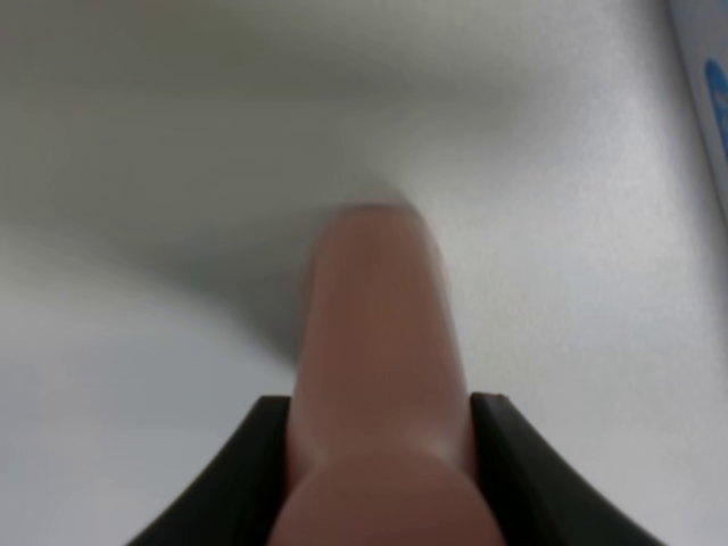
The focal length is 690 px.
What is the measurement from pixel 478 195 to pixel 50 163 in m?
0.09

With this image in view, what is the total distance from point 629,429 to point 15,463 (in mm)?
152

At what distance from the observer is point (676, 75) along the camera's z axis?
13.2cm

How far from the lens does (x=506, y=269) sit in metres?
0.15

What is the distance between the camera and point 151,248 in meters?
0.15

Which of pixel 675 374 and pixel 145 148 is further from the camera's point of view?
pixel 675 374

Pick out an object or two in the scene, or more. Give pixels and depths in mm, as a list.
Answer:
- pink bottle [381,330]: 112 mm

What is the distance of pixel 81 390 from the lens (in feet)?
0.54

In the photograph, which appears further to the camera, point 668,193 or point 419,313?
point 668,193

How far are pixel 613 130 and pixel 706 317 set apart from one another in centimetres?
5.1

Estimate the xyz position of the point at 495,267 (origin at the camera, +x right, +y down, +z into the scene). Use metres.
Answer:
(0.028, -0.001, 0.150)

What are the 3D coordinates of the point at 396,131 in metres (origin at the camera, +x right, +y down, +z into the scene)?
(0.006, -0.028, 0.136)

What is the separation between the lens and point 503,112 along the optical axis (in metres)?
0.13

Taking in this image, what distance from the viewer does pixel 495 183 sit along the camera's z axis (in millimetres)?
141

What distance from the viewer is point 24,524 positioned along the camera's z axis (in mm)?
183

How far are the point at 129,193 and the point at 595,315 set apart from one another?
0.339 ft

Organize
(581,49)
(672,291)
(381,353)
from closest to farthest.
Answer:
(381,353) < (581,49) < (672,291)

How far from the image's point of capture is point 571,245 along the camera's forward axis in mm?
148
